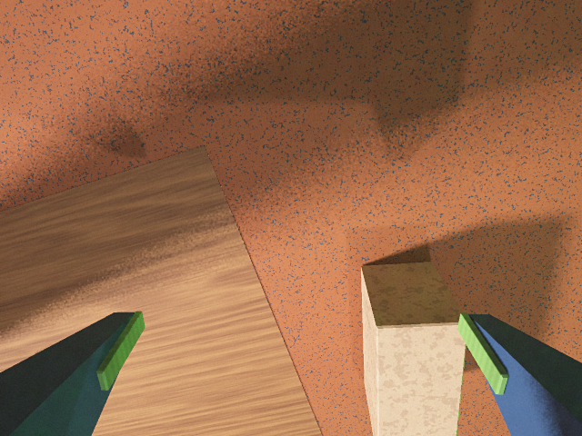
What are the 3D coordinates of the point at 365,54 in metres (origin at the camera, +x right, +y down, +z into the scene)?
(0.033, -0.072, 0.164)

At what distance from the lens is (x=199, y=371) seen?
0.782 feet

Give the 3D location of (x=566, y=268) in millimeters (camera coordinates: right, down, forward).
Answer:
(148, 27, 199)

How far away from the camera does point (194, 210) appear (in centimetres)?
19.6

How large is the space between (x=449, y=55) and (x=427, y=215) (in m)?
0.076

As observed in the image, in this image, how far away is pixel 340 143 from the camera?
0.588 feet

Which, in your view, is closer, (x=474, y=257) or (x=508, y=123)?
(x=508, y=123)

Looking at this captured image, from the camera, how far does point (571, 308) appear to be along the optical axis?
208mm

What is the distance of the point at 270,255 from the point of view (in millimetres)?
205

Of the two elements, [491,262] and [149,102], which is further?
[491,262]

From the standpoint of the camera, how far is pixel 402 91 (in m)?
0.169

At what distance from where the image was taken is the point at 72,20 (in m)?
0.164

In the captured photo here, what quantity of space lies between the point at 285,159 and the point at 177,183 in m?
0.057

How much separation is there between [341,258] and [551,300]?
0.120 meters

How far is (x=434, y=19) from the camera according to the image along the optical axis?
15.7 cm

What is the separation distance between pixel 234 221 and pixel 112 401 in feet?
0.537

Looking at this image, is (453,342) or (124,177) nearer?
(453,342)
